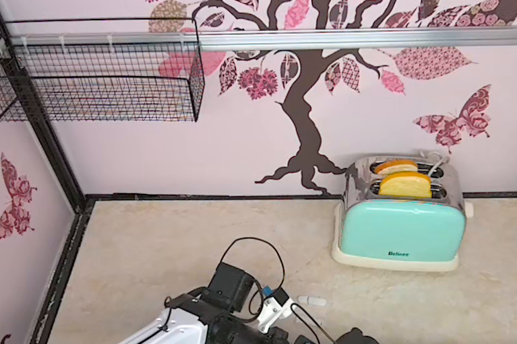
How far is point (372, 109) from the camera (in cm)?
109.2
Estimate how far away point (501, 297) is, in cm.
104.8
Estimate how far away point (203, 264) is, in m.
1.10
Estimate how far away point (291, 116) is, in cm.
111.2
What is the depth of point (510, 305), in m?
1.03
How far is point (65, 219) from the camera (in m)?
1.23
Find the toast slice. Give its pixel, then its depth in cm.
(406, 184), 98.2 cm
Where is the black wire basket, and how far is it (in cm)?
(106, 69), 95.9 cm
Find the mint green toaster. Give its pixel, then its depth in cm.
(398, 212), 97.2 cm
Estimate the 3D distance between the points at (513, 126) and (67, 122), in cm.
102.4
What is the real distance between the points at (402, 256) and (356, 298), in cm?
13.2
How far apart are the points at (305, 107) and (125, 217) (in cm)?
51.7
